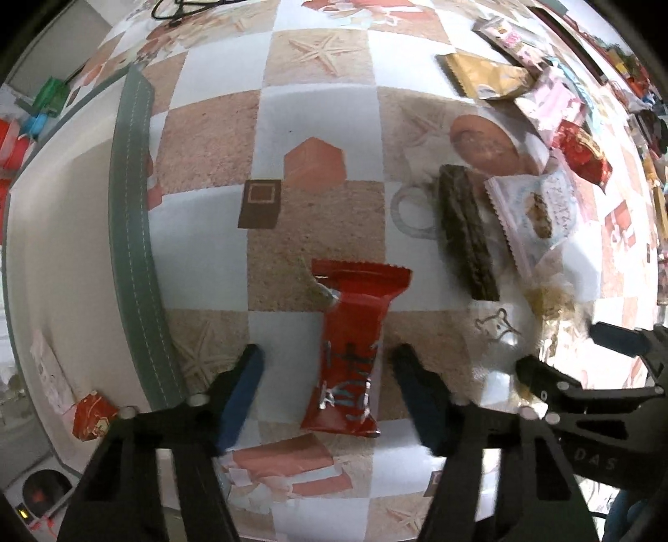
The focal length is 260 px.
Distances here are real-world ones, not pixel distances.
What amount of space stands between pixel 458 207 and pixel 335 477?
0.573 feet

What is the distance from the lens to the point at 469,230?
11.6cm

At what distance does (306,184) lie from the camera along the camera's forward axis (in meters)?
0.123

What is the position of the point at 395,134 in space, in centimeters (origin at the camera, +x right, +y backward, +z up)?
(3.6, -12.2, 8.1)

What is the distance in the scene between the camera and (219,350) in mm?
125

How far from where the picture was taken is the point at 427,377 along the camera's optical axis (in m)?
0.085

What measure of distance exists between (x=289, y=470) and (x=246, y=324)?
3.88 inches

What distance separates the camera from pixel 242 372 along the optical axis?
8.8 centimetres

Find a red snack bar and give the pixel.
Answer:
(355, 350)

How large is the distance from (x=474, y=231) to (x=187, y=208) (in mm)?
154

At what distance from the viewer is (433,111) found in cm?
12.1

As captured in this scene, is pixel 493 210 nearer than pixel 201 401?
No

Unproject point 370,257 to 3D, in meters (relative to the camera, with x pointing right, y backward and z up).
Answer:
(0.020, -0.124, 0.012)

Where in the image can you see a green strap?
(133,233)

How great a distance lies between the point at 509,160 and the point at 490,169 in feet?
0.067

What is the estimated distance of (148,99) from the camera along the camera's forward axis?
11.4 centimetres

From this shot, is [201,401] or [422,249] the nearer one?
[201,401]

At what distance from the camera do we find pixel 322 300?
124 mm
